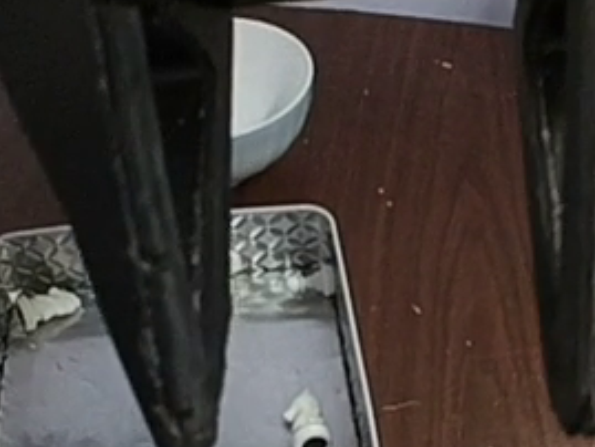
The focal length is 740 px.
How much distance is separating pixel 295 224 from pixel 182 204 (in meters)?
0.251

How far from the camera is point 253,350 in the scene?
35.2 cm

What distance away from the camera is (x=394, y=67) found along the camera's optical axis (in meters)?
0.527

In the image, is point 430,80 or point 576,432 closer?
point 576,432

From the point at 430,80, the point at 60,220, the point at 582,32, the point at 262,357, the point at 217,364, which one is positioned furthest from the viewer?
the point at 430,80

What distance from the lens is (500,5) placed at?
621 millimetres

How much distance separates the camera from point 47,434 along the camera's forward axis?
322mm

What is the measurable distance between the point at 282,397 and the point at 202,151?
0.239m

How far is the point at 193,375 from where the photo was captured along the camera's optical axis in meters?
0.086

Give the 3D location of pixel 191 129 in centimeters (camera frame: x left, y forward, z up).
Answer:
(1.6, 11.3, 1.4)

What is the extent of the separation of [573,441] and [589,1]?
0.962ft

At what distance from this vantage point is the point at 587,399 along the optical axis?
7.8cm

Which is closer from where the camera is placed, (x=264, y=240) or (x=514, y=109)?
(x=264, y=240)

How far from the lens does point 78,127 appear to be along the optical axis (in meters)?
0.078

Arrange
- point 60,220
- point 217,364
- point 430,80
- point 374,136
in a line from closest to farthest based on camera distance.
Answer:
point 217,364
point 60,220
point 374,136
point 430,80

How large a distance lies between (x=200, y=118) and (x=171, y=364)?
0.044m

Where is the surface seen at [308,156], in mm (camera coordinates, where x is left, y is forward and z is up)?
(-6, 456, 41)

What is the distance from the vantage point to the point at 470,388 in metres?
0.338

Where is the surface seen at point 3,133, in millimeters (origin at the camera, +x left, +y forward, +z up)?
(200, 481, 63)

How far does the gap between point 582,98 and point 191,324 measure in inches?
1.98

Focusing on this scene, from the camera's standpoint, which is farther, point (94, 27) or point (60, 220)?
point (60, 220)

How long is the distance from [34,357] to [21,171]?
14.7 centimetres

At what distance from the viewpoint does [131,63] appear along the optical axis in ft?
0.261
